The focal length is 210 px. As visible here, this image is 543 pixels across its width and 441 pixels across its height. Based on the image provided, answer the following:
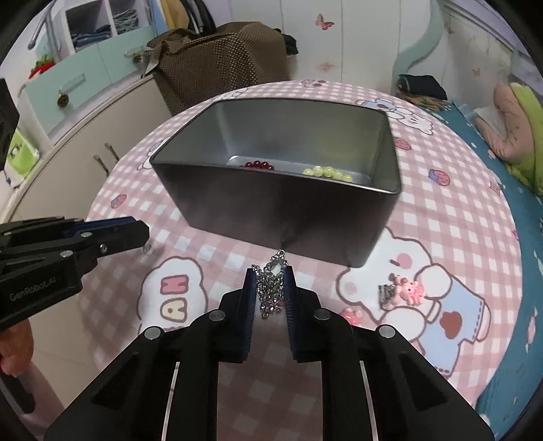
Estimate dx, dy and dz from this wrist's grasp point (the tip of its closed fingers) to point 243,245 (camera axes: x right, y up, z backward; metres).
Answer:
(-0.019, 0.022, -0.022)

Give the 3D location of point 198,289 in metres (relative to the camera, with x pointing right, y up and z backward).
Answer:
(-0.048, -0.044, -0.134)

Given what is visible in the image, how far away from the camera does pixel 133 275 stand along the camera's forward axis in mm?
146

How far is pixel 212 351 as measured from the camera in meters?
0.062

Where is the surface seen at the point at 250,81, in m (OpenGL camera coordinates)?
(-0.068, 0.574, -0.691)

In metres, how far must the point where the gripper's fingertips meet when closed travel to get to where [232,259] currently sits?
0.033

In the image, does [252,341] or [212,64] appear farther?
[212,64]

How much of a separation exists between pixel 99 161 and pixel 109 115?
7.42 inches

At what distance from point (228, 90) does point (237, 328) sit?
90.1 cm

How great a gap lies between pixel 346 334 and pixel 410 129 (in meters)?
0.295

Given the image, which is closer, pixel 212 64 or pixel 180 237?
pixel 180 237

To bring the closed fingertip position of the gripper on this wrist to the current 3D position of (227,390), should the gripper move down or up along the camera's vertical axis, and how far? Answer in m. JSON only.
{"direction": "down", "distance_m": 0.059}

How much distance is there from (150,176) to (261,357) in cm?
23.2

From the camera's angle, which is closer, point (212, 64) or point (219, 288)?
point (219, 288)

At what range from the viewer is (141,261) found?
0.503 feet

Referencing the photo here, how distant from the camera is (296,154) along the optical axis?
0.188m

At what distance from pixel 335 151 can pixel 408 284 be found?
122 millimetres

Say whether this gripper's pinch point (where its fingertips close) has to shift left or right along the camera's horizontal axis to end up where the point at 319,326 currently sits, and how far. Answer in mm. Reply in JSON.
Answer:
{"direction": "right", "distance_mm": 19}

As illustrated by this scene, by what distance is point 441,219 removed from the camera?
137 mm

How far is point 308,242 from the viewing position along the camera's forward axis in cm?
12.3

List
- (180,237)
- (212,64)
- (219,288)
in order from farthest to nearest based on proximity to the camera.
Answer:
1. (212,64)
2. (180,237)
3. (219,288)

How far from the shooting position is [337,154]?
0.170 meters

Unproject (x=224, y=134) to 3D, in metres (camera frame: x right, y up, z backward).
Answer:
(-0.042, 0.089, -0.188)

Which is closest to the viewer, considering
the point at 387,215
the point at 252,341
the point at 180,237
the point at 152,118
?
the point at 387,215

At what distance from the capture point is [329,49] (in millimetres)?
1016

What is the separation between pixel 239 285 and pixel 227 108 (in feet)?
0.491

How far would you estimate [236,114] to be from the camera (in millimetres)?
170
